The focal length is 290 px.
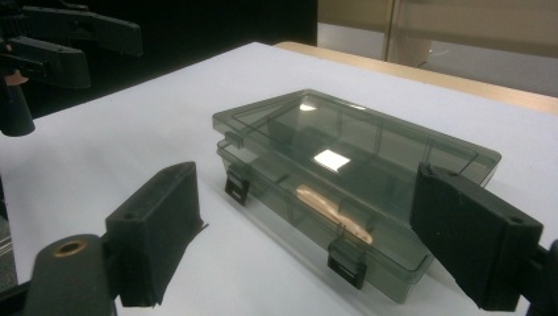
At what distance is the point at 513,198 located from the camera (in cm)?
23.9

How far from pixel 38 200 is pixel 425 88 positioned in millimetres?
489

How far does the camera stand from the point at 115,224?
0.061m

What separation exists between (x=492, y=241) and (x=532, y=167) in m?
0.271

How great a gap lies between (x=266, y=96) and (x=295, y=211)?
9.98 inches

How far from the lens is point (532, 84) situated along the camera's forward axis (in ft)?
5.724

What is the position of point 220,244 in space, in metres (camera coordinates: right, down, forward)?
(-0.047, 0.070, 0.230)

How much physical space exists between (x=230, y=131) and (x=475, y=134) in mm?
264

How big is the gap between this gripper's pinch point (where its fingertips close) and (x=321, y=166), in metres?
0.182

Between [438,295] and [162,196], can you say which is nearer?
[162,196]

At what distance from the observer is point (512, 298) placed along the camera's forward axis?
0.220 ft

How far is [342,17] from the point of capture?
6.016 ft

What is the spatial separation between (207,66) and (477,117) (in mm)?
446

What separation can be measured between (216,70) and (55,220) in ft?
1.163

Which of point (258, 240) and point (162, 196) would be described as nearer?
point (162, 196)

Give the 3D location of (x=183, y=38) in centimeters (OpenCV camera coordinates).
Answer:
(-32.3, -40.5, 97.0)

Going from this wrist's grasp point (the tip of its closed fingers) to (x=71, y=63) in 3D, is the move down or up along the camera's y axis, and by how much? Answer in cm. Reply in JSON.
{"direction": "up", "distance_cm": 6.2}

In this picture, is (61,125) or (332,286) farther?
(61,125)

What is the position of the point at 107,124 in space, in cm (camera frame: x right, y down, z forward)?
(-24.2, -4.7, 40.2)

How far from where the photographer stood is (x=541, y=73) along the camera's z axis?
1846 millimetres

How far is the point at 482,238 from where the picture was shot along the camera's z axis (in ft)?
0.226

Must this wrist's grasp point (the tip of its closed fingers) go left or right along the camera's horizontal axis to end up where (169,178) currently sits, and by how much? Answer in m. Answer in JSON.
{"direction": "left", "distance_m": 0.039}

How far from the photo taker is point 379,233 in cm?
15.7

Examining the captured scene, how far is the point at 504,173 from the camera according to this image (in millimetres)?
262

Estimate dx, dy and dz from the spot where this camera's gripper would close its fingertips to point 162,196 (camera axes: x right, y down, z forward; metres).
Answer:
(-0.037, 0.003, -0.042)

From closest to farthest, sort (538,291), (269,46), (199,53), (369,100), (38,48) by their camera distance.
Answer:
(538,291)
(38,48)
(369,100)
(269,46)
(199,53)

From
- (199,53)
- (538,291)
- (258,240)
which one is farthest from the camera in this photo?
(199,53)
